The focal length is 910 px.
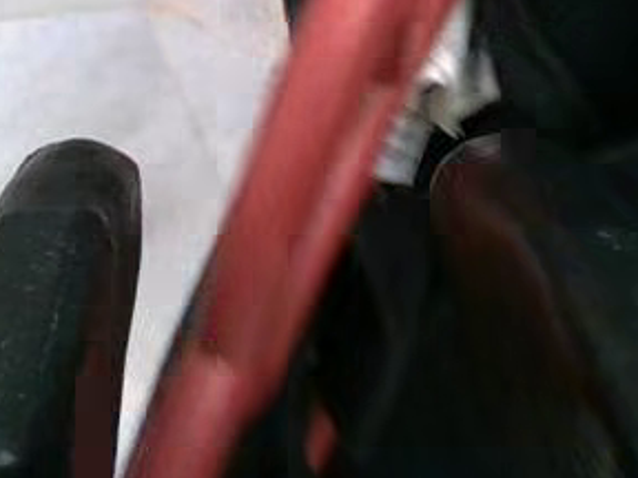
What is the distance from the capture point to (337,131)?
0.090 meters

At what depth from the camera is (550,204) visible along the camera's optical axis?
84mm

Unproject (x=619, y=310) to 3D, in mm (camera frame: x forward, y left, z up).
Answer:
(68, -21, -5)

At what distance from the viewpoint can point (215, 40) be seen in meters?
1.081

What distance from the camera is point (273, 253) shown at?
96 mm

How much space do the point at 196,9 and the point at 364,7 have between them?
3.483ft

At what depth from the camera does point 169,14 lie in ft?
3.593

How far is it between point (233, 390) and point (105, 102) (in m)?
0.971

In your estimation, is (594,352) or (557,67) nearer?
(594,352)

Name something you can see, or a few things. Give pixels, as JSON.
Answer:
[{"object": "red hanger", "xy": [362, 65]}]

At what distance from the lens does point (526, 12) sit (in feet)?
0.339

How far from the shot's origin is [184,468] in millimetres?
105

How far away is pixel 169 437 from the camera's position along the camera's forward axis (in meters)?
0.106

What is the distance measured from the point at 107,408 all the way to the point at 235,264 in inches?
1.24

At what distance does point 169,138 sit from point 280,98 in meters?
0.944

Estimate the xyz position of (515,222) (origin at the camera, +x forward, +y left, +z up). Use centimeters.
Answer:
(8.5, -1.8, 0.2)
